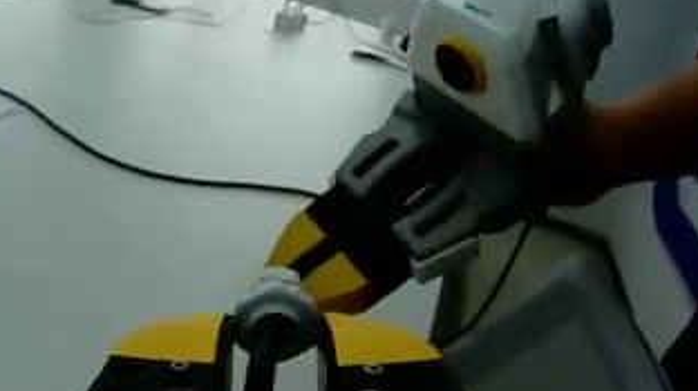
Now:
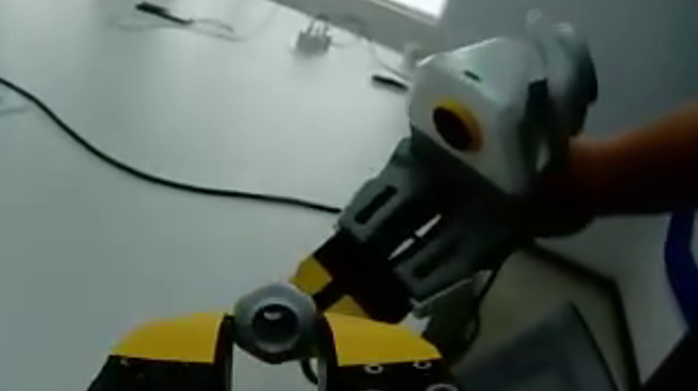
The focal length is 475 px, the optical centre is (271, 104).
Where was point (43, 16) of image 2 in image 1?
[19, 18]
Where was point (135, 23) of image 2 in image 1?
[112, 17]
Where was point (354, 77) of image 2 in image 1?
[334, 53]
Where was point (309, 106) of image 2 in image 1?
[294, 86]
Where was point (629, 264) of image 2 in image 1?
[620, 226]
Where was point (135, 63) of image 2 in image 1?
[116, 57]
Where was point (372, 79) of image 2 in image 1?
[351, 54]
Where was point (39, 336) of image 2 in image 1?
[58, 345]
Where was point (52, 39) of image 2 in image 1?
[31, 39]
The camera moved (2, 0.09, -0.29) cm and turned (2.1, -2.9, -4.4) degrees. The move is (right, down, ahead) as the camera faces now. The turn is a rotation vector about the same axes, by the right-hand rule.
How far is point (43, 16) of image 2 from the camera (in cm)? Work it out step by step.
In image 1: (19, 18)
Lens distortion: too large to triangulate
Depth by eye ≈ 101.2 cm
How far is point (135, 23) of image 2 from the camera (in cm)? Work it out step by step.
In image 1: (112, 17)
Lens distortion: too large to triangulate
Depth by eye ≈ 118.7 cm
